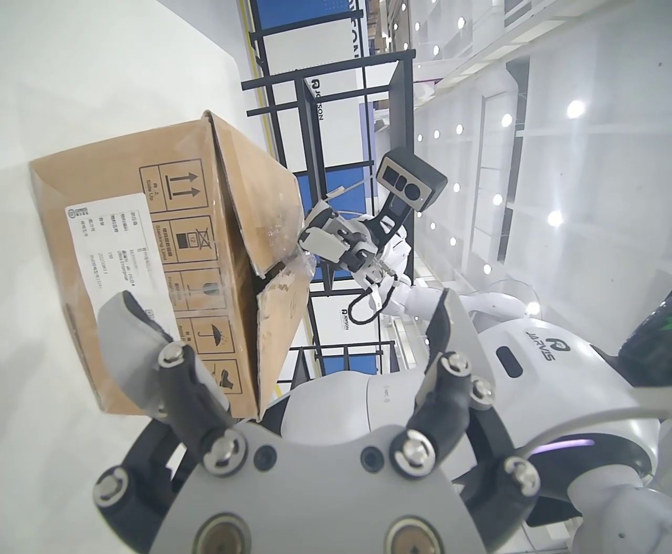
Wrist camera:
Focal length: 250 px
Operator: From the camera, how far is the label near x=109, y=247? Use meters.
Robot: 0.185 m
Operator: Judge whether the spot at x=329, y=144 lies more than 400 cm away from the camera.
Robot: No
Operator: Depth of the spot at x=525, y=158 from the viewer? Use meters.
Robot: 4.388 m
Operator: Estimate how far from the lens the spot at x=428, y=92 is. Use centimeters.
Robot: 554.8 cm
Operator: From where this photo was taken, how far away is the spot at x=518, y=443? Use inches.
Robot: 13.5 in
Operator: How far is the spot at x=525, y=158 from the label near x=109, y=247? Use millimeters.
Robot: 6166 mm
